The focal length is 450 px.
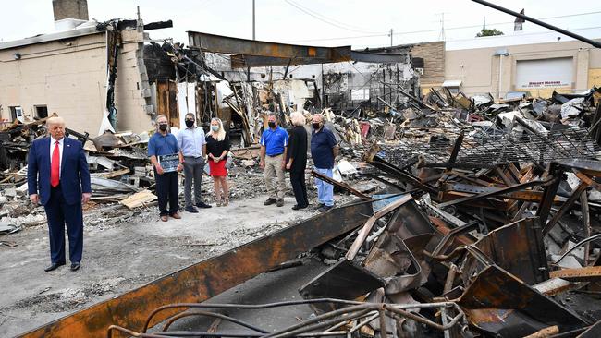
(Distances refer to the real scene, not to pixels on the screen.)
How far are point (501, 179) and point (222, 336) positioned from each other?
437 cm

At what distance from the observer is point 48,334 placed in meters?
2.94

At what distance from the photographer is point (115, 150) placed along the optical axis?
1160 centimetres

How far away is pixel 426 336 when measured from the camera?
3.45m

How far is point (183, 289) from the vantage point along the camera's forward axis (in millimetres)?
3707

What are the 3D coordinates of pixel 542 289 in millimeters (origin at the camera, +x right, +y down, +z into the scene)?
(1786, 891, 3320)

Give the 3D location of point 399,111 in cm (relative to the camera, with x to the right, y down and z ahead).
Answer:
(508, -295, 2297)

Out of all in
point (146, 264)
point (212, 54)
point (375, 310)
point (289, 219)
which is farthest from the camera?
point (212, 54)

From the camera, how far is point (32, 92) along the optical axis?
17.1 m

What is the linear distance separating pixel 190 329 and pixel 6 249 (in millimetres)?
3919

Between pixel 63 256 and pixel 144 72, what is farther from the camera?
pixel 144 72

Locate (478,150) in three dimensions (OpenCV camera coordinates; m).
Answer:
(2.21, -0.22, 5.57)

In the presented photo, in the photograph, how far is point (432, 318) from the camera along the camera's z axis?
3.50m

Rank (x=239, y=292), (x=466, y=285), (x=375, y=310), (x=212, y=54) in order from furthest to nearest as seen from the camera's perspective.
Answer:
(x=212, y=54) → (x=239, y=292) → (x=466, y=285) → (x=375, y=310)

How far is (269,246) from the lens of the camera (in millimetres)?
4418

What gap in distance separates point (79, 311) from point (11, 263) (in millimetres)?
3232

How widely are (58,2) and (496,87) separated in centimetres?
3244

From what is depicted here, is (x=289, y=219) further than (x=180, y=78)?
No

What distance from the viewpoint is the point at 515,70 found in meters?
37.5

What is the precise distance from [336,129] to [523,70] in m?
28.4

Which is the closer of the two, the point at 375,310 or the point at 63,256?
the point at 375,310

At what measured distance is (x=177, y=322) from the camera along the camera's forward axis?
391cm

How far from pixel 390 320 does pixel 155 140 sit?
516 centimetres
